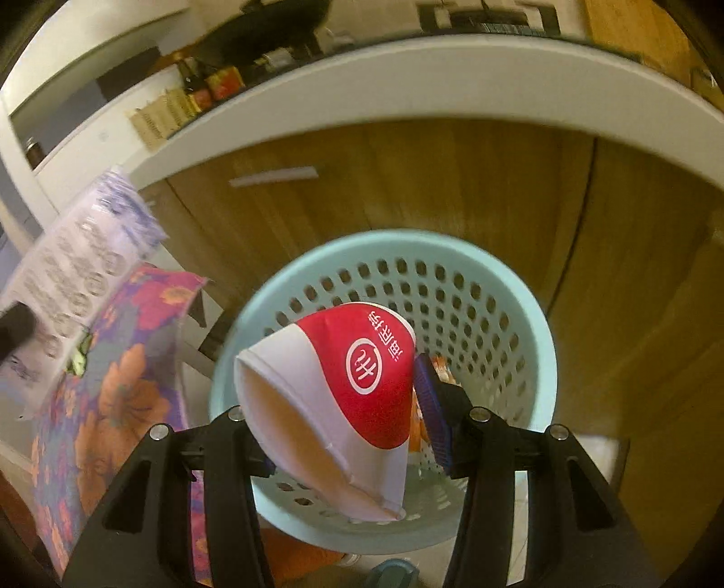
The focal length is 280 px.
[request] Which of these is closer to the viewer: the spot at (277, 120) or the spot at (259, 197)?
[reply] The spot at (277, 120).
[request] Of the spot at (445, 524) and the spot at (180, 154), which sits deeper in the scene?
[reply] The spot at (180, 154).
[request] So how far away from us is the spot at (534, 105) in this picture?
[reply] About 10.8 cm.
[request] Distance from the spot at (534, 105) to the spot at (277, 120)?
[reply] About 19.7 cm.
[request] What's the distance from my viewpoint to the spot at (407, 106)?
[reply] About 14.9 cm.
